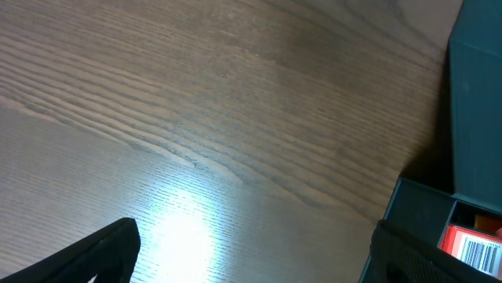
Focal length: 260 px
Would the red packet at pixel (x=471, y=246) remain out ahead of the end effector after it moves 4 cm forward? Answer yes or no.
yes
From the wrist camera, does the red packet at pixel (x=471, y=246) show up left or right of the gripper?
right
